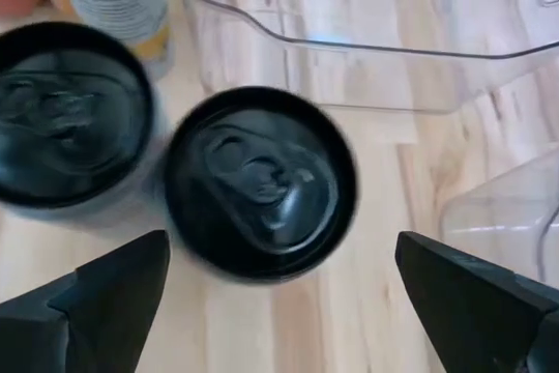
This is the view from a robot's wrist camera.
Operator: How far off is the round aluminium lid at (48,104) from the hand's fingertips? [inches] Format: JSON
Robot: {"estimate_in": 3.3}
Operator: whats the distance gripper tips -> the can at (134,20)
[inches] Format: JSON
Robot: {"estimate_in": 6.3}
